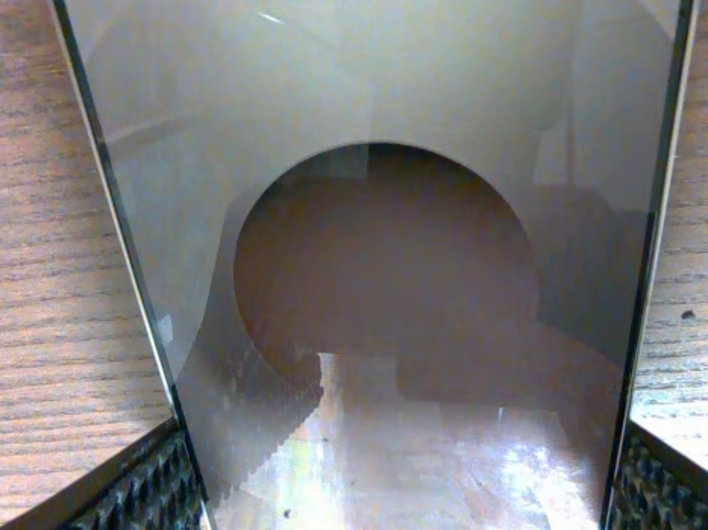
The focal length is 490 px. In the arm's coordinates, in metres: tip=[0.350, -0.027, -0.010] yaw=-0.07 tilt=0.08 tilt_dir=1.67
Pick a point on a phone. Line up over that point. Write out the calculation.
Phone: pixel (385, 161)
Going straight down, the gripper lands at: (409, 446)
Error right in the picture ≈ -0.003 m
Error up in the picture ≈ 0.056 m
Picture right, in the arm's axes = (cos(yaw), sin(yaw)) = (cos(-0.07), sin(-0.07)) = (0.998, -0.070)
Picture up, in the arm's axes = (-sin(yaw), cos(yaw)) = (0.070, 0.998)
Move = error right × picture right + error up × picture up = -0.003 × (0.998, -0.070) + 0.056 × (0.070, 0.998) = (0.001, 0.056) m
Target = tip + move = (0.350, -0.027) + (0.001, 0.056) = (0.351, 0.029) m
Length of the move = √(0.001² + 0.056²) = 0.056 m
Already lined up (within 0.02 m)? 0.056 ≥ 0.02, so no
